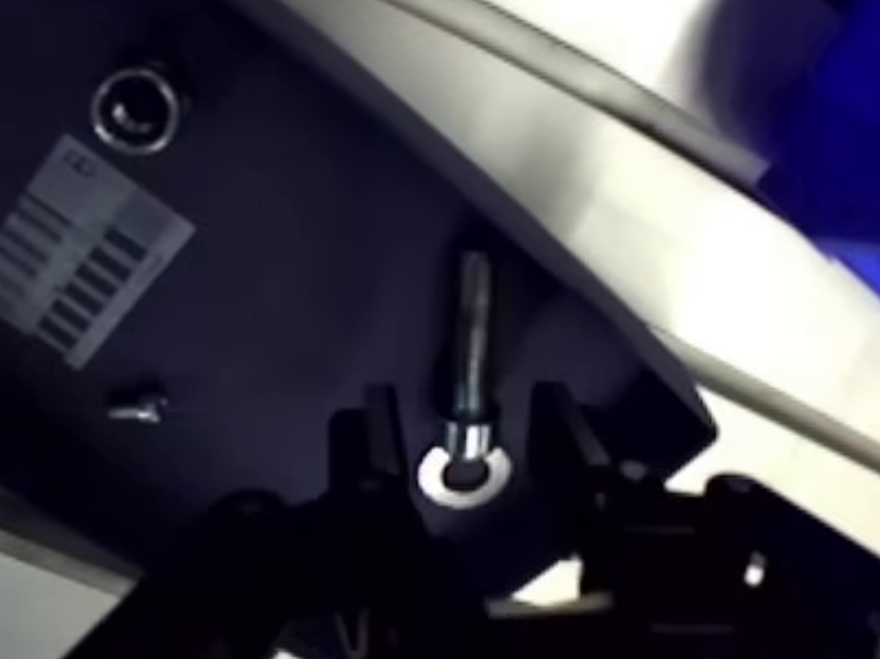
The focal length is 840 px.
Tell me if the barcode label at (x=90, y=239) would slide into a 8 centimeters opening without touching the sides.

yes

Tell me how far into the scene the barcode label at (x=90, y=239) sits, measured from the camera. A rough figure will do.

7 inches

